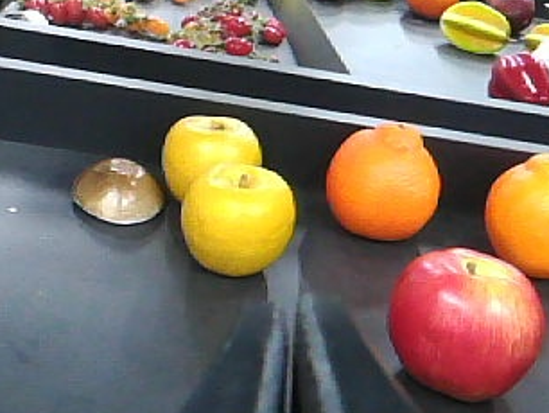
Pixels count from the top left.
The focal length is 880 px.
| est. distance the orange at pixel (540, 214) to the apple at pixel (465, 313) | 8 inches |
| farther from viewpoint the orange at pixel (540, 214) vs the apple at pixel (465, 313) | The orange |
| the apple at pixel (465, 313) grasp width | 4 inches |
